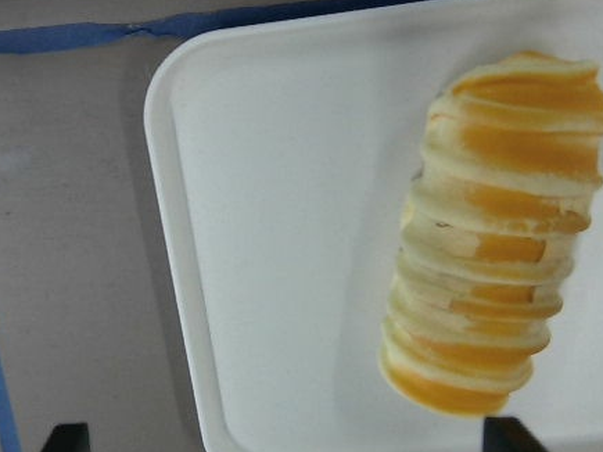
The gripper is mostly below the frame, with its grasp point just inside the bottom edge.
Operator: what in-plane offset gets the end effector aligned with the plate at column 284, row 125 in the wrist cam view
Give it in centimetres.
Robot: Just 1 centimeter to the right and 8 centimeters up.
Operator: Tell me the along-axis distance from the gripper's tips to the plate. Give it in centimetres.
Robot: I'd say 11 centimeters.
